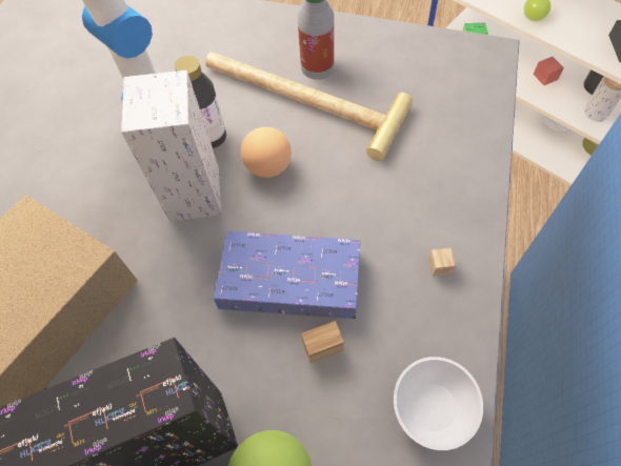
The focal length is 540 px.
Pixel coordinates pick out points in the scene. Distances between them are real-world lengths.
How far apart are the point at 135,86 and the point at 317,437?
41.8 cm

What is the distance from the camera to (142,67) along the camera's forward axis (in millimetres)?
715

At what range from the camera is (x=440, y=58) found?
83.8 centimetres

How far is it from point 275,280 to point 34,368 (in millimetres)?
263

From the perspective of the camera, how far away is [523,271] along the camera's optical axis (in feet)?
4.72

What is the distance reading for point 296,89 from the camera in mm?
785

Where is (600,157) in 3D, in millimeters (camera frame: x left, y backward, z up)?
(-560, -1011, 146)

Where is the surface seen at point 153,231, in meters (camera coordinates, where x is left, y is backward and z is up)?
(0.200, -0.712, 0.002)

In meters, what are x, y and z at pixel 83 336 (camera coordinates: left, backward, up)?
(0.255, -0.639, -0.116)

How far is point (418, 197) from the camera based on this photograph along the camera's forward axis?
0.72m

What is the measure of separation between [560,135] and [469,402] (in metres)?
1.49

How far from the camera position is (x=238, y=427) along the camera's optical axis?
596 millimetres

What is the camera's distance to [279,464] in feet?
1.66

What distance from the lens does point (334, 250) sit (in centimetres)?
64.9

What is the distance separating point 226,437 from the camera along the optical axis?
1.713ft
